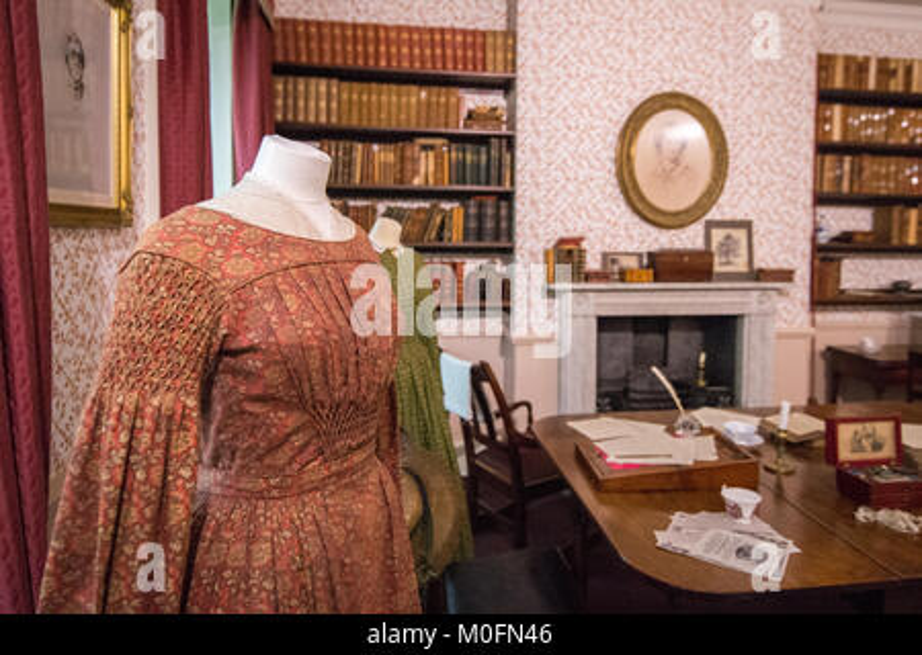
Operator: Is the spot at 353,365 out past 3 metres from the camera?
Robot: no
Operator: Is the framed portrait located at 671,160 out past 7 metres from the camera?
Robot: no
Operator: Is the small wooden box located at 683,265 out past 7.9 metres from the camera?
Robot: no
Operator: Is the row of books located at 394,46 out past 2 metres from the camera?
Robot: yes
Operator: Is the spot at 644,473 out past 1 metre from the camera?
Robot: yes
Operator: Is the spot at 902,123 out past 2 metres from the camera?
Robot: yes
